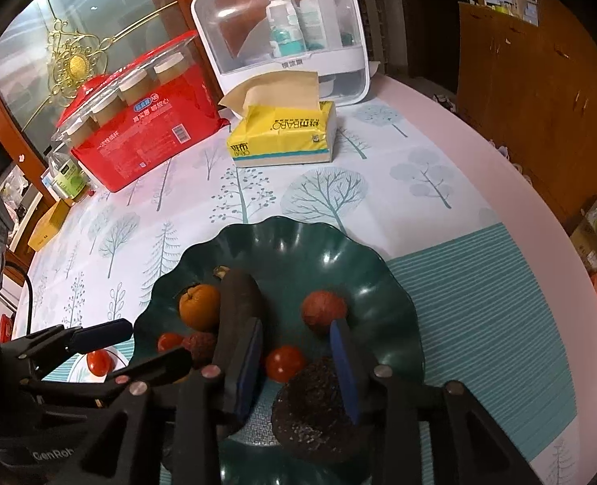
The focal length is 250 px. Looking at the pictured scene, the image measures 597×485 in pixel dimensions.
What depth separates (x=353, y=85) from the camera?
14.07 inches

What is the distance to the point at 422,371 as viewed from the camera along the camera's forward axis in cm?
12.3

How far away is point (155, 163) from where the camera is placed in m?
0.410

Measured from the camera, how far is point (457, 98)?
1.423m

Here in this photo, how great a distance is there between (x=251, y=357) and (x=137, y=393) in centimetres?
4.6

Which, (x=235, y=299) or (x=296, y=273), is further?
(x=296, y=273)

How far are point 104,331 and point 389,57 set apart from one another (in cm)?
323.1

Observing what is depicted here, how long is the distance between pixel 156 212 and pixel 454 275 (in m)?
0.381

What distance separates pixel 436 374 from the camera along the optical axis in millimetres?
140

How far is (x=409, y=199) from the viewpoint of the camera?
9.33 inches

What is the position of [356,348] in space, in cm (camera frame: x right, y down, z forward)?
(2.3, 4.2, 9.0)

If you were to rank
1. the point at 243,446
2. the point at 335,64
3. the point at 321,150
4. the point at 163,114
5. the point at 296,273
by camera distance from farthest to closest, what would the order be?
the point at 163,114, the point at 335,64, the point at 321,150, the point at 296,273, the point at 243,446

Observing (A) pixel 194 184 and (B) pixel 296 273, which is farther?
(A) pixel 194 184

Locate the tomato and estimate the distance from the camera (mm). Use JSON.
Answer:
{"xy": [284, 362], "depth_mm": 144}

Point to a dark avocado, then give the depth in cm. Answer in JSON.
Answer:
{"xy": [315, 410], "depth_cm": 10.3}

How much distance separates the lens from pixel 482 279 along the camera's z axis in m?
0.171

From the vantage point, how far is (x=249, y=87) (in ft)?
0.842

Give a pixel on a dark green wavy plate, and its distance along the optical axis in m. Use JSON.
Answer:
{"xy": [294, 241], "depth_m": 0.211}

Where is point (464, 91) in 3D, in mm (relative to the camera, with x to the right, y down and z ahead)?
(1264, -1188, 1306)

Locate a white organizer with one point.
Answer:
(290,42)

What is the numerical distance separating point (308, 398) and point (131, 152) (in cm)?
47.9
